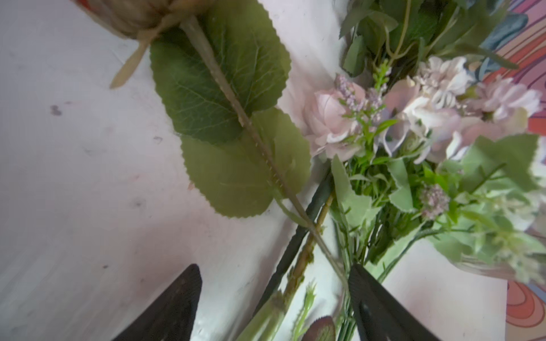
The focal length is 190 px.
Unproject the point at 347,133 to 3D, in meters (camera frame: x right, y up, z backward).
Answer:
(0.042, 0.019, -0.111)

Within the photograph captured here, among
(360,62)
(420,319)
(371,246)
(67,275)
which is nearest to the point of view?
(67,275)

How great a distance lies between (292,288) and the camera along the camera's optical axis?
0.12m

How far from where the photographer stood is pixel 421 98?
11.3 cm

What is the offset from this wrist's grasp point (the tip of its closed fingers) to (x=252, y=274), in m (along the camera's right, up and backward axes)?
(-0.013, -0.014, -0.030)

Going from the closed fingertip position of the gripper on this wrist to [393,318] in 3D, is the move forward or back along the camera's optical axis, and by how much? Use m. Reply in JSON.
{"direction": "back", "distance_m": 0.034}

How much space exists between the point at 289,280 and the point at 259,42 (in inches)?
5.09

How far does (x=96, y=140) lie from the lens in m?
0.09

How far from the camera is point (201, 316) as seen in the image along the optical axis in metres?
0.11

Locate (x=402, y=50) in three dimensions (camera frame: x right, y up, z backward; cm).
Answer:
(10.0, 8.7, -15.0)

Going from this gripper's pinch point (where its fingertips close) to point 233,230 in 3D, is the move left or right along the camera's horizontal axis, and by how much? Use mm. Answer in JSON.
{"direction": "left", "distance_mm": 25}

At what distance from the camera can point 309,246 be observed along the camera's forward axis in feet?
0.41

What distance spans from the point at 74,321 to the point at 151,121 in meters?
0.09

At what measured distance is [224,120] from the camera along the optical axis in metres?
0.10

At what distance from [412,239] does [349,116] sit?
11.1cm

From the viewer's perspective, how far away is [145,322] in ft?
0.21

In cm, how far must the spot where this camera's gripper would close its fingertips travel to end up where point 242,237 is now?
3.5

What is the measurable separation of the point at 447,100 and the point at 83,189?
0.23 meters

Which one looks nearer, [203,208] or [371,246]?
[203,208]

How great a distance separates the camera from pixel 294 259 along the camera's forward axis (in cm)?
13.1

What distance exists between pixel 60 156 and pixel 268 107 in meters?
0.09

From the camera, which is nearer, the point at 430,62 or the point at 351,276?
the point at 351,276

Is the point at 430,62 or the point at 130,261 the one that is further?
the point at 430,62

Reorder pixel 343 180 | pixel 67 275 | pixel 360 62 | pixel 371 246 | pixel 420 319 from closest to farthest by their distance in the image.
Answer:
pixel 67 275 < pixel 343 180 < pixel 371 246 < pixel 360 62 < pixel 420 319

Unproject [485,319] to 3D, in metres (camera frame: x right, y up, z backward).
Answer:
(0.439, -0.296, -0.396)

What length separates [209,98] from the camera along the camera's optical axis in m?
0.10

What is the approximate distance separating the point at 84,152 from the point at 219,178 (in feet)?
0.20
